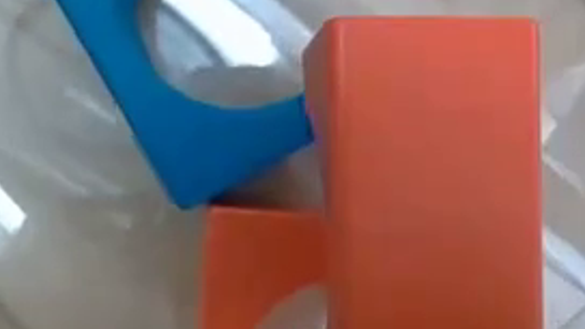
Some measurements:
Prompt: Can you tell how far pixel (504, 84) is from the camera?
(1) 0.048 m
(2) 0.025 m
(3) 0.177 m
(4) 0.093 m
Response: (4)

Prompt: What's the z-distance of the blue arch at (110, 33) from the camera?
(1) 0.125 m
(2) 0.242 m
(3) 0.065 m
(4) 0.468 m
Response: (1)

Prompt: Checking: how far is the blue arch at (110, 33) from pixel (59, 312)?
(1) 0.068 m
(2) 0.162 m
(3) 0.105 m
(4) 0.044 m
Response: (1)

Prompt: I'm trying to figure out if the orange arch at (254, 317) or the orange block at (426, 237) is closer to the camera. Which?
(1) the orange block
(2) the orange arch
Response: (1)

